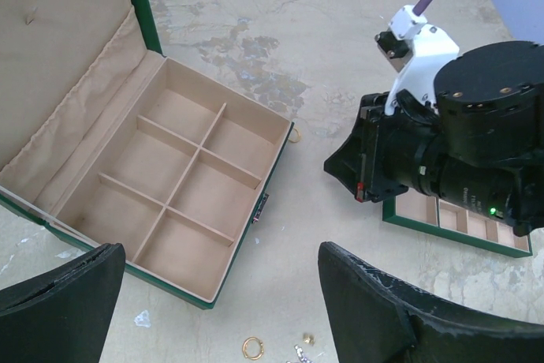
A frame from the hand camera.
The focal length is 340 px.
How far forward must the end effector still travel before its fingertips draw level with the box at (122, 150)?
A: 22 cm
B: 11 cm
A: 22 cm

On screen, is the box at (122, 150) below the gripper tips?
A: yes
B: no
B: no

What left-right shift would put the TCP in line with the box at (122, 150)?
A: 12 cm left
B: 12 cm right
A: 12 cm left

